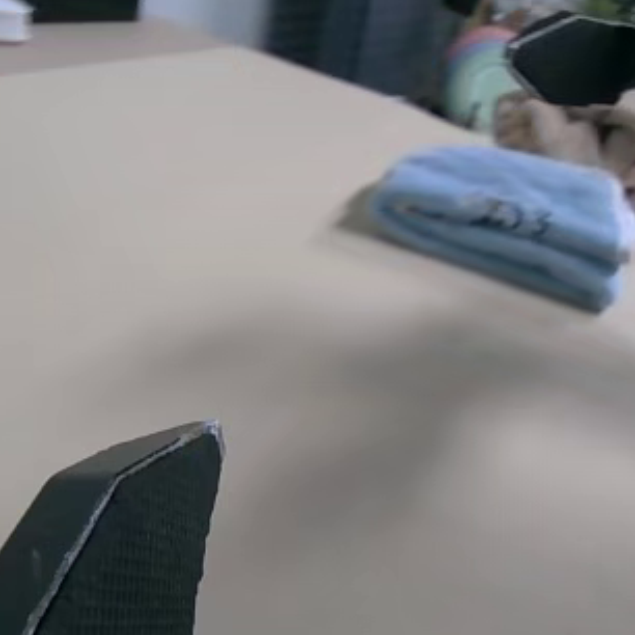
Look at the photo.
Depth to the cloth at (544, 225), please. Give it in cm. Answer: 48.0 centimetres
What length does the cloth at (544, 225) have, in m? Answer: 0.156 metres
